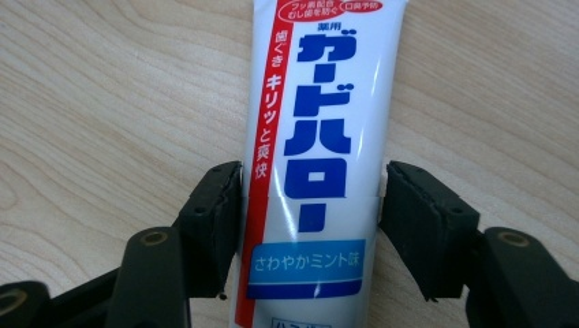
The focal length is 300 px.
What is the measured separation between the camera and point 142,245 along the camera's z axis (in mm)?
63

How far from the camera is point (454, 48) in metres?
0.121

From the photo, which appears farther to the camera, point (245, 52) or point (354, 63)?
point (245, 52)

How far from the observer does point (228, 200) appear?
3.06 inches

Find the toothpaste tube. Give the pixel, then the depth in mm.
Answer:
(314,157), 93 mm

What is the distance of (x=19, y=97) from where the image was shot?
127mm

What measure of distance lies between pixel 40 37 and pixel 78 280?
4.18 inches

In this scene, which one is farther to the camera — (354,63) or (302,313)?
(354,63)

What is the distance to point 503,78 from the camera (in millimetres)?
119

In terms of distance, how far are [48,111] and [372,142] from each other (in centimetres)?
13.3

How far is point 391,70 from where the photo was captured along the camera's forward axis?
92 mm

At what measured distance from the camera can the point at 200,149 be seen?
12.0 cm

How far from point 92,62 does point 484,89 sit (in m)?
0.165

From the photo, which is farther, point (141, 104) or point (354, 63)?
point (141, 104)

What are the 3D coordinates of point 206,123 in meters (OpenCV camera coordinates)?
(-0.033, -0.017, 0.121)

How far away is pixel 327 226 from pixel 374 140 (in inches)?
1.13

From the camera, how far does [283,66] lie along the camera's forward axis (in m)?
0.102

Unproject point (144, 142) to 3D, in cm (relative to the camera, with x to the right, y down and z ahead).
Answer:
(-5.9, -0.9, 12.1)
